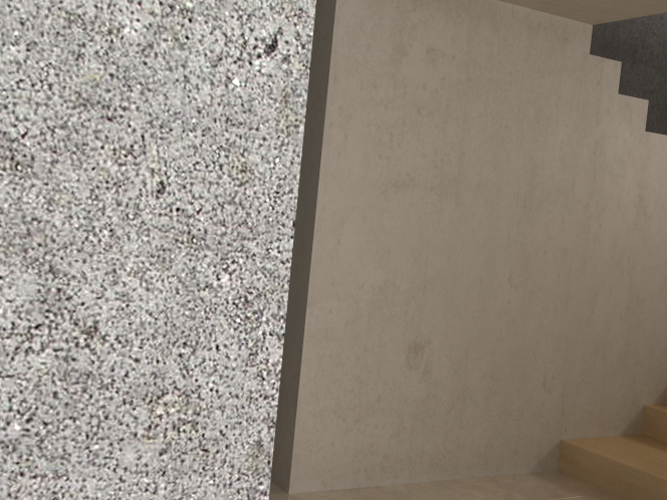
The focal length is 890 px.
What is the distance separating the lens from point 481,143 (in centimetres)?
456

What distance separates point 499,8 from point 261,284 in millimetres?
4319

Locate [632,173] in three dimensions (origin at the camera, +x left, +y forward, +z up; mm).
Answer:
(-1728, 5103, 444)

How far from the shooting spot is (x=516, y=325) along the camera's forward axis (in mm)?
4784

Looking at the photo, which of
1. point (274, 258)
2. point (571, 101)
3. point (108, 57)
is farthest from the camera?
point (571, 101)

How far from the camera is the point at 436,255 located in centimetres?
449

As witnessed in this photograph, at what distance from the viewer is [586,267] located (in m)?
4.99

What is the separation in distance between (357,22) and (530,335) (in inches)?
76.3

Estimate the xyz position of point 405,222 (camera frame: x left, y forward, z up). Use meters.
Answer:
(-0.35, 4.38, 0.14)

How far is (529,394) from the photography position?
4.87 metres

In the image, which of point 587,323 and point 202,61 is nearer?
point 202,61

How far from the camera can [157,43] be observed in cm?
47

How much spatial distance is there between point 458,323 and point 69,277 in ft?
13.9

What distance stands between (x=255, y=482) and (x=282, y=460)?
3861mm

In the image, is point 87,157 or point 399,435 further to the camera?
point 399,435

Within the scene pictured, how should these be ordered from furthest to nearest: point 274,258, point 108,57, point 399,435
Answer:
point 399,435 > point 274,258 > point 108,57

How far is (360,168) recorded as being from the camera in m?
4.23

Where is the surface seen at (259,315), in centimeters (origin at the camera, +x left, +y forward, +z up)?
(4, 51, -4)

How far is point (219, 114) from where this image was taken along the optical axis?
49cm

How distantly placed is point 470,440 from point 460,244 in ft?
3.44

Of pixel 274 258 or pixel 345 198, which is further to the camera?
pixel 345 198

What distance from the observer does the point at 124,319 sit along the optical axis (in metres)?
0.47

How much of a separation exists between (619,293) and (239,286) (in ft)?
16.2
